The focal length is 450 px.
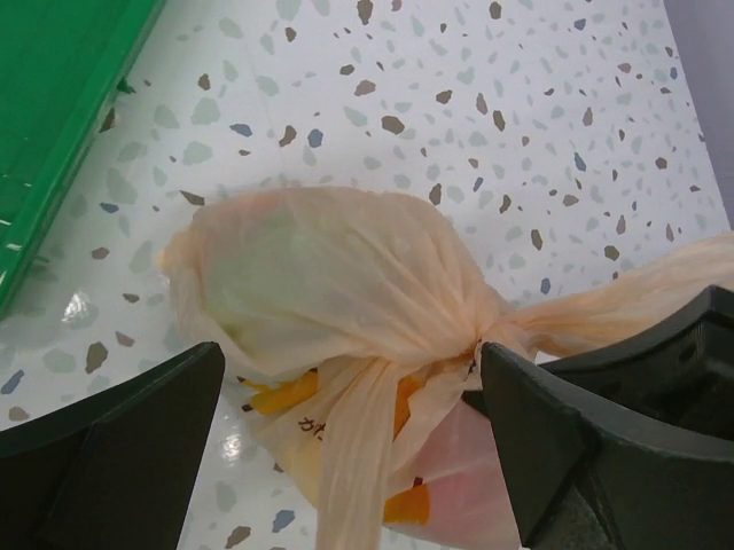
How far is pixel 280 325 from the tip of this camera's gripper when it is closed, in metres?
0.078

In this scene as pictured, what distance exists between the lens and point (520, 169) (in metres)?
0.430

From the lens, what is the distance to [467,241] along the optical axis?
0.401 m

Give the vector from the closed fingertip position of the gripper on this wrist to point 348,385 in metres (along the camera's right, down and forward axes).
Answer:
(-0.005, 0.030, 0.078)

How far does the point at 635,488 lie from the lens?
64mm

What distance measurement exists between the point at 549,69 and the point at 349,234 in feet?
1.176

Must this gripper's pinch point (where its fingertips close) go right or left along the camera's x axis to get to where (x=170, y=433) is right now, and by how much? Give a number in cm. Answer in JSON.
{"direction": "left", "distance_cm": 4.2}

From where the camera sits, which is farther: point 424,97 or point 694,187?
point 694,187

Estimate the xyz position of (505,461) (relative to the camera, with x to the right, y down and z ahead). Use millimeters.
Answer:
(37, 51, 124)

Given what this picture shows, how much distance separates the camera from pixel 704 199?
52.6 cm

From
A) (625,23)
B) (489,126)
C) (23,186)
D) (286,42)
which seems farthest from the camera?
(625,23)

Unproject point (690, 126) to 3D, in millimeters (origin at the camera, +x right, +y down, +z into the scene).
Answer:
(379, -182, 529)

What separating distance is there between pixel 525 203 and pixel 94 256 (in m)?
0.362

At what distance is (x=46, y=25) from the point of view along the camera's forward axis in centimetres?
29.4

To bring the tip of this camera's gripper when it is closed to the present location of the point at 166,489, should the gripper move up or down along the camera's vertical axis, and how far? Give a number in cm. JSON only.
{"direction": "down", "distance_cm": 2.7}

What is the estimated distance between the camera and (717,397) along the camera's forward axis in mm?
142

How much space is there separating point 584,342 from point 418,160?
0.220 meters

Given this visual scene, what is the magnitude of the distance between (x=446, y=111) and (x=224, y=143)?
0.199 m

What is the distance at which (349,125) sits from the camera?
0.369 m

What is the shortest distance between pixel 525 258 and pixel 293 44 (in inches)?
10.91

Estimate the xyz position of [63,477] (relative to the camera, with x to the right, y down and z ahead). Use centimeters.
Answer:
(-5.0, 3.2, 7.1)

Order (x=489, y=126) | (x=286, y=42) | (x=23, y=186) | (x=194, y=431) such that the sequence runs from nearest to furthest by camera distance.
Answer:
(x=194, y=431) → (x=23, y=186) → (x=286, y=42) → (x=489, y=126)

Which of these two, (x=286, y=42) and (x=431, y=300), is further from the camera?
(x=286, y=42)

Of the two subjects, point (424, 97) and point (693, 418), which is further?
point (424, 97)

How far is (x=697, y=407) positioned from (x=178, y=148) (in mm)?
332

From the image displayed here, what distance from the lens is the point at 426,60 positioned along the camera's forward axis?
0.401 metres

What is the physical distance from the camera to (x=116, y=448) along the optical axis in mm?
86
